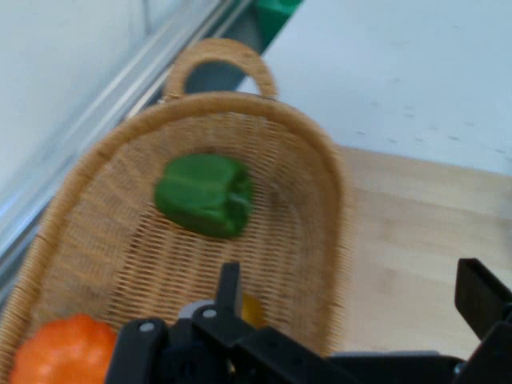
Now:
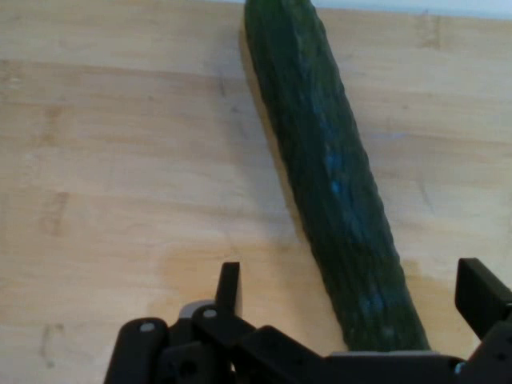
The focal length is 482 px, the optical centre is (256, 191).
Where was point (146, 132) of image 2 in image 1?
[452, 244]
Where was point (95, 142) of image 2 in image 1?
[417, 244]
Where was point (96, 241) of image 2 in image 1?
[416, 305]
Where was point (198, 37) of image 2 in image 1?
[488, 193]
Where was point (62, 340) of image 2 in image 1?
hidden
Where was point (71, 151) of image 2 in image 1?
[400, 247]
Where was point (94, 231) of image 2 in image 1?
[415, 298]
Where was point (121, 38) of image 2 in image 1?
[435, 186]
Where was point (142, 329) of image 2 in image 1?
on the gripper
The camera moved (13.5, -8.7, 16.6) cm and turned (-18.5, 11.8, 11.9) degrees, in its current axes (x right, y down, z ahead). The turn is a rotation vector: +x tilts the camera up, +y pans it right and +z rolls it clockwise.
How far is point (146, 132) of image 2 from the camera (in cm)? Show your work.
Same point in image 1: (452, 244)
Lens distortion: small
With the camera's turn undone = (452, 244) rotated by (18.5, -11.8, -11.9) degrees = (338, 58)
Parallax in x = 338 − 146 = 192 px
Pixels from centre = 338 − 256 = 82 px
Depth = (focal length × move right − pixels from centre × move ahead) ÷ parallax = (482 × 13.5 − 82 × 16.6) ÷ 192 = (6507 − 1361.2) ÷ 192 = 5145.8 ÷ 192 = 26.8 cm
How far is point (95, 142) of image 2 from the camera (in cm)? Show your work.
Same point in image 1: (417, 244)
Lens distortion: small
With the camera's turn undone = (417, 244) rotated by (18.5, -11.8, -11.9) degrees = (306, 64)
Parallax in x = 306 − 95 = 211 px
Pixels from centre = 306 − 256 = 50 px
Depth = (focal length × move right − pixels from centre × move ahead) ÷ parallax = (482 × 13.5 − 50 × 16.6) ÷ 211 = (6507 − 830) ÷ 211 = 5677 ÷ 211 = 26.9 cm
